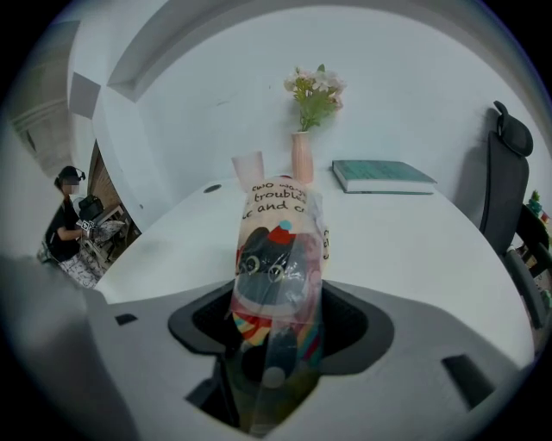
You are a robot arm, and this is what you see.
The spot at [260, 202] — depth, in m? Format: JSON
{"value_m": 0.104}
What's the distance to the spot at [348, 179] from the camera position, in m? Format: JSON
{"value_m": 0.260}
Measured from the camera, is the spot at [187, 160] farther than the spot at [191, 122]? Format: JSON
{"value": true}
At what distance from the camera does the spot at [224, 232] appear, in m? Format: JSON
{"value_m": 0.226}
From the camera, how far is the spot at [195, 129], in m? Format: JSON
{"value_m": 0.421}
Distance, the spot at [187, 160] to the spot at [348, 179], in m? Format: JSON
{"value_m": 0.661}
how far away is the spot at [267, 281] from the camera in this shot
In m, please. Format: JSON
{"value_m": 0.078}
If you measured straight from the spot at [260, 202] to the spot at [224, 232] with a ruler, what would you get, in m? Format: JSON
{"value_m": 0.152}
